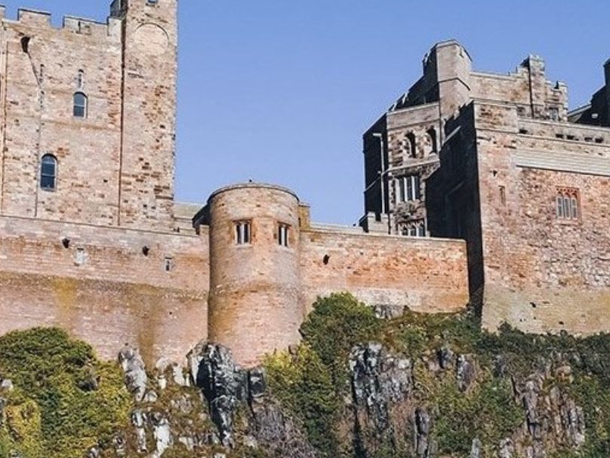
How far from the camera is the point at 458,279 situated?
6787cm

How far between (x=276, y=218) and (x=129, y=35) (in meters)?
12.2

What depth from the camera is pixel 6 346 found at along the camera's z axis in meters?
59.5

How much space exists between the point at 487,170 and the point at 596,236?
17.4 feet

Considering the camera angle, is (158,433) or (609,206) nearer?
(158,433)

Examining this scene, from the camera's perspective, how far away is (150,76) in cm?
7095

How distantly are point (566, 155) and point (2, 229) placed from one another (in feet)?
76.6

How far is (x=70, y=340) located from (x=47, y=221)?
482cm

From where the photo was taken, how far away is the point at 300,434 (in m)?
60.5

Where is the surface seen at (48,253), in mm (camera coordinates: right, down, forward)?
(-9218, 879, 62232)

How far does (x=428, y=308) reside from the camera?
6707 cm

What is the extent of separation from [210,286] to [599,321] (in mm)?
15593

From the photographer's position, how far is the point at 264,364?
61.6 meters

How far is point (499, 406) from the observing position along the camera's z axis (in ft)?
204

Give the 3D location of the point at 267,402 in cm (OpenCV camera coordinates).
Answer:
(-132, 606, 6046)

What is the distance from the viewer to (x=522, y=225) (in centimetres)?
6815

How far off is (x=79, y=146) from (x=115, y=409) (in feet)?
45.7

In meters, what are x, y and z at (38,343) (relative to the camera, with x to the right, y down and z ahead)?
(-9.20, 3.96, 59.89)

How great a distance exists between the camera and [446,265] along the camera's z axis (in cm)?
6794
